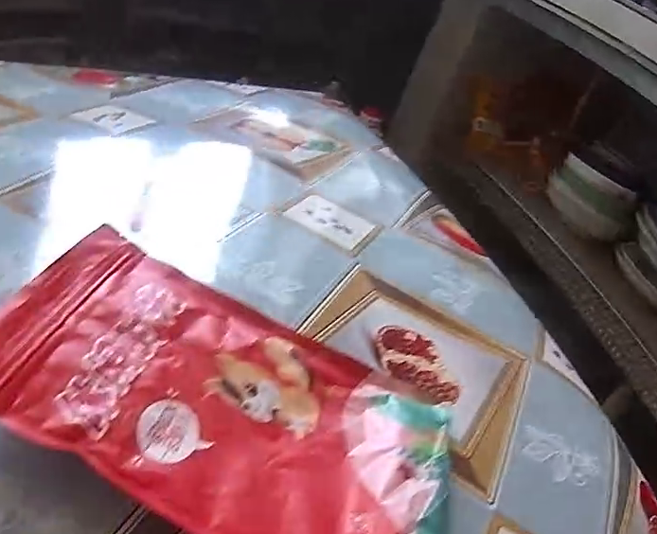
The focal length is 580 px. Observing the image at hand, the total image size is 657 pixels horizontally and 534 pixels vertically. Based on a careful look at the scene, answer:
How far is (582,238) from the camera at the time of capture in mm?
959

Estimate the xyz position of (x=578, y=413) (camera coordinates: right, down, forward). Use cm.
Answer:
(16.1, 8.4, 33.9)

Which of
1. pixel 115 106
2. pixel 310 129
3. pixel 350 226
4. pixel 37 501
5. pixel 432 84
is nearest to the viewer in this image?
pixel 37 501

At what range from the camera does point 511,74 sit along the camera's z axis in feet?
3.613

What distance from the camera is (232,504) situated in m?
0.194

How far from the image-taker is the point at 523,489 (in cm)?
27.2

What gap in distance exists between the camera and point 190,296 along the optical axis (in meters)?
0.274

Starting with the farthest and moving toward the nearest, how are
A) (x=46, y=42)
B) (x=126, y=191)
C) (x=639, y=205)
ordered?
1. (x=46, y=42)
2. (x=639, y=205)
3. (x=126, y=191)

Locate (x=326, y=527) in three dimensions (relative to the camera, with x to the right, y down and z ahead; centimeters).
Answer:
(0.1, 9.6, 20.1)

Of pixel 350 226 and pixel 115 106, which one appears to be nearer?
pixel 350 226

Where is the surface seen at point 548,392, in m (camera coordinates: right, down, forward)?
(0.141, 0.072, 0.345)

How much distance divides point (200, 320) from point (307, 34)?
1317 mm

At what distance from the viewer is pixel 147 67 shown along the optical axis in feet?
4.394

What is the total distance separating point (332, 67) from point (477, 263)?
1.194 m

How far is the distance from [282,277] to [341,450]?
0.416ft

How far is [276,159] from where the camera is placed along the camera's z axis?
1.572 ft

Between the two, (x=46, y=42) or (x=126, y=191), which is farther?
(x=46, y=42)

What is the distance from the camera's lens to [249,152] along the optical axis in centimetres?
47.2

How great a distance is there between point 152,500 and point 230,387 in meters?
0.071

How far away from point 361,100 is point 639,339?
29.45 inches

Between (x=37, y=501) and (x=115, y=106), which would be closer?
(x=37, y=501)

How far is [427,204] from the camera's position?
50.7 centimetres

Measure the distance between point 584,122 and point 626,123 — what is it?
14.3 centimetres
